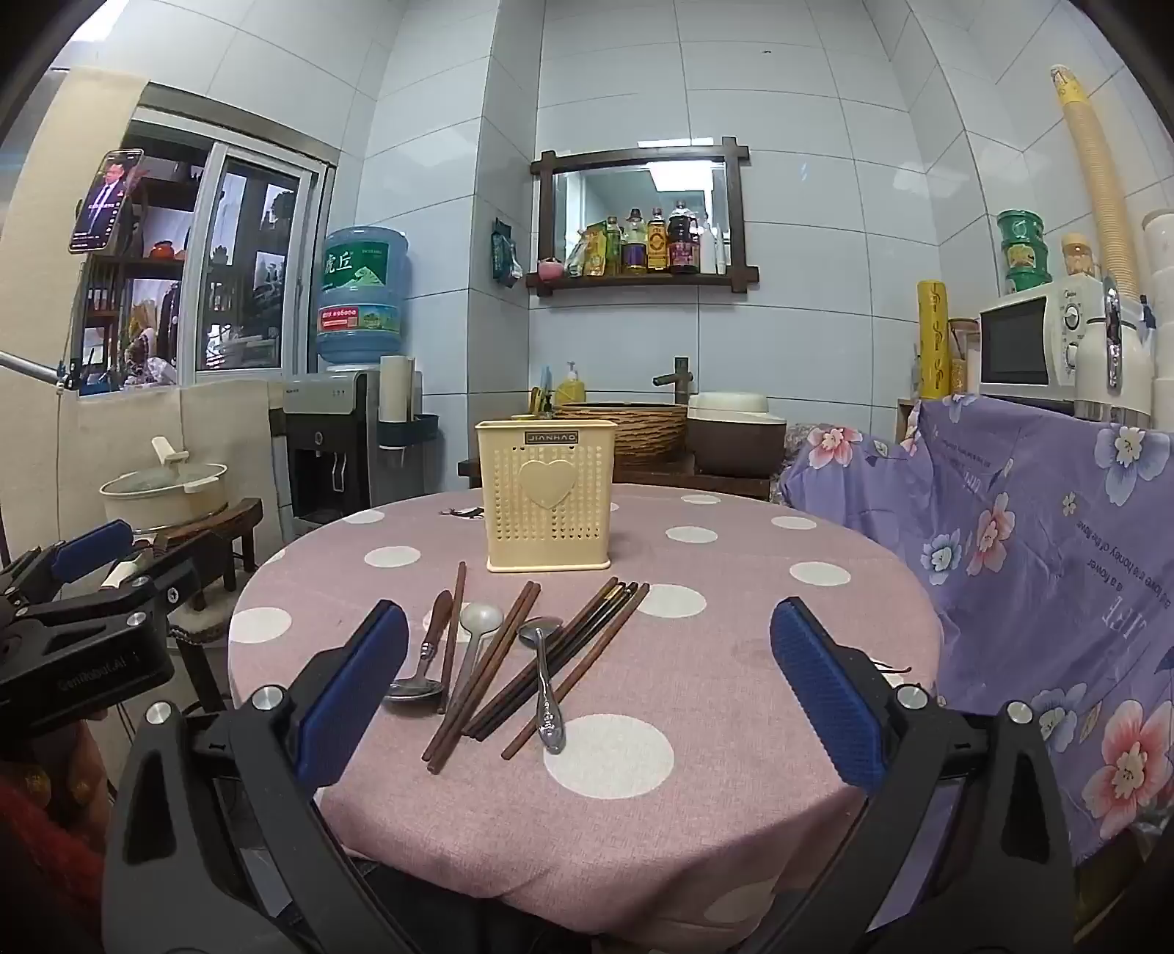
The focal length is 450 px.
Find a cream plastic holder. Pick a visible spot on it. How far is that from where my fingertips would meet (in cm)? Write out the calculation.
Where the fingertips would meet: pixel (592, 597), depth ~ 12.9 cm
Cream plastic holder: pixel (547, 499), depth ~ 45.5 cm
Ahead = object depth - fingertip depth = 45.5 - 12.9 = 32.6 cm
Right of the fingertips ~ -4.2 cm
Down from the fingertips ~ -1.0 cm
Distance = sqrt(ahead**2 + right**2 + down**2) = sqrt(32.6**2 + (-4.2)**2 + (-1.0)**2) = 32.9 cm
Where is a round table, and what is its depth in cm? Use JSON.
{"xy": [734, 830], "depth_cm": 15.1}
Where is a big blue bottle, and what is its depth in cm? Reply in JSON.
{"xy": [364, 297], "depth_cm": 102.0}
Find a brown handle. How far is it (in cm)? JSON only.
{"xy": [423, 660], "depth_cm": 29.2}
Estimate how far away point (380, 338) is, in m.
1.089
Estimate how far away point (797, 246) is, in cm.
122.8
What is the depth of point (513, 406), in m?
1.475
